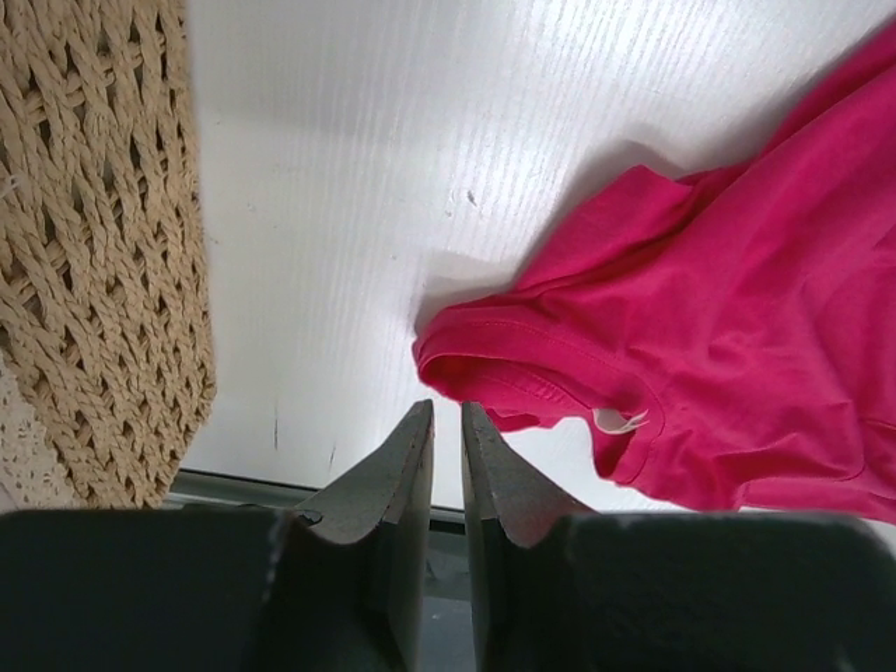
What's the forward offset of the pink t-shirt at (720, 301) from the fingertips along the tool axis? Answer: 10.8 centimetres
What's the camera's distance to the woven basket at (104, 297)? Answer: 18.6 centimetres
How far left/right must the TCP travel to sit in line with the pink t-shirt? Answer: 13.6 centimetres right
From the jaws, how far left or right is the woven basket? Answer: 11.7 centimetres left
